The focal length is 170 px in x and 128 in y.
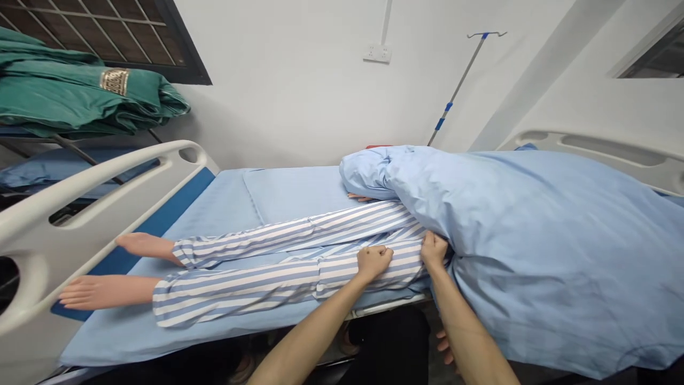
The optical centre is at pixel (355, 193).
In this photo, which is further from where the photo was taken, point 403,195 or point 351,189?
point 351,189

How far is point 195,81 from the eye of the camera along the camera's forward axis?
3.091 feet

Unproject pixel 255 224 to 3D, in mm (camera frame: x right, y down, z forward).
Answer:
(-380, 158, 634)

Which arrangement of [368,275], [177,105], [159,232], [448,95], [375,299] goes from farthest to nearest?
[448,95] → [177,105] → [159,232] → [375,299] → [368,275]

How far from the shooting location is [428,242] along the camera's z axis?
16.51 inches

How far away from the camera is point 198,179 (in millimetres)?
766

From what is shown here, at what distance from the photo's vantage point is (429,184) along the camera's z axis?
1.449ft

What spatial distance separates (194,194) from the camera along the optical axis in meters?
0.733

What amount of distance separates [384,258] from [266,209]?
552mm

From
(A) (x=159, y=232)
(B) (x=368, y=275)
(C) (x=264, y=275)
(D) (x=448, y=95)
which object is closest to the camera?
(B) (x=368, y=275)

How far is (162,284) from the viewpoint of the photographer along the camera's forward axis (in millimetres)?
385

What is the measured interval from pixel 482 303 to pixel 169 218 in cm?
98.1

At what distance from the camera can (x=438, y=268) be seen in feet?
1.248

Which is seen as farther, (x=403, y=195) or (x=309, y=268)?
(x=403, y=195)

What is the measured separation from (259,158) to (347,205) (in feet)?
3.440

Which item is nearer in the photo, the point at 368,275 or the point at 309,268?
the point at 368,275

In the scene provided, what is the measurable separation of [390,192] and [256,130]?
1.179m

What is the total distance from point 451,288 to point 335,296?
0.238 meters

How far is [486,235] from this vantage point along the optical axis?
32.2 cm

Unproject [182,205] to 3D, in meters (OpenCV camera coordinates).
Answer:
(-0.688, 0.066, 0.663)

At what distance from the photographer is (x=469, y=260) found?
354 millimetres

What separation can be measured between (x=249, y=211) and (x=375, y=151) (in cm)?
62.1

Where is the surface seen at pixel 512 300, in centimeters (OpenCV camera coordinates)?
(27.8, 24.8, 29.2)
